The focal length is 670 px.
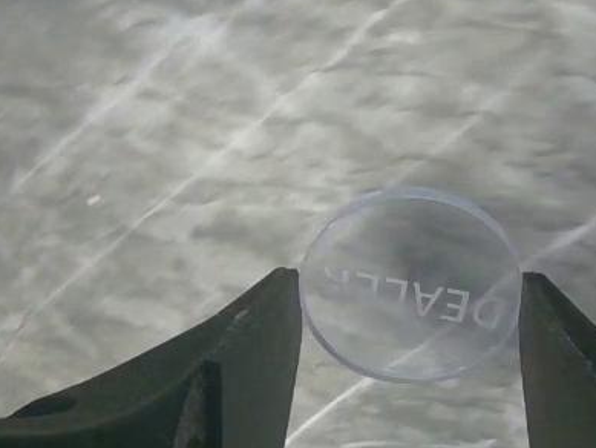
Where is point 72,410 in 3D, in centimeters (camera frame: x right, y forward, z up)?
(-2.4, 8.0, -2.0)

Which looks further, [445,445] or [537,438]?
[445,445]

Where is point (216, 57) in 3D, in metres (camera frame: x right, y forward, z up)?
(-0.020, 0.176, 0.043)

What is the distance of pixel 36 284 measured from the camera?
0.700 ft

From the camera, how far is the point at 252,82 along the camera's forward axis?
0.576 feet

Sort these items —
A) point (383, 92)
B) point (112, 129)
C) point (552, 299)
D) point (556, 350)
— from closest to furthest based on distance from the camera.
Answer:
1. point (556, 350)
2. point (552, 299)
3. point (383, 92)
4. point (112, 129)

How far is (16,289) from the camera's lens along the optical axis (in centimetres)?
21.6

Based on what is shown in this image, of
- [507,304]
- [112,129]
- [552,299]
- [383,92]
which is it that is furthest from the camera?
[112,129]

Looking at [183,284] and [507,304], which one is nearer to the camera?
[507,304]

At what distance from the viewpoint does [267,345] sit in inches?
4.73

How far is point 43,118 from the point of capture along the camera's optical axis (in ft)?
0.639

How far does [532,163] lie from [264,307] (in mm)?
83

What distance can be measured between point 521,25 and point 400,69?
0.032 meters

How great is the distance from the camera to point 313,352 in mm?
197

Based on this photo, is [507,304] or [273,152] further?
[273,152]

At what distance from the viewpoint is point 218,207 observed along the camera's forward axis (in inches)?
7.47

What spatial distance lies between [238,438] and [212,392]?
15mm

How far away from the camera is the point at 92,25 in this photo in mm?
182

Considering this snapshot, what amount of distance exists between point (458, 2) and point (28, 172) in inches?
4.99

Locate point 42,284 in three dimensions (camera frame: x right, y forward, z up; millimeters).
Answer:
(-73, 213, -17)

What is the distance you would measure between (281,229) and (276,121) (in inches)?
1.17

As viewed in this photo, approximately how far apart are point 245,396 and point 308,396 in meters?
0.098

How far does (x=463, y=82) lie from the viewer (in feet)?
0.527
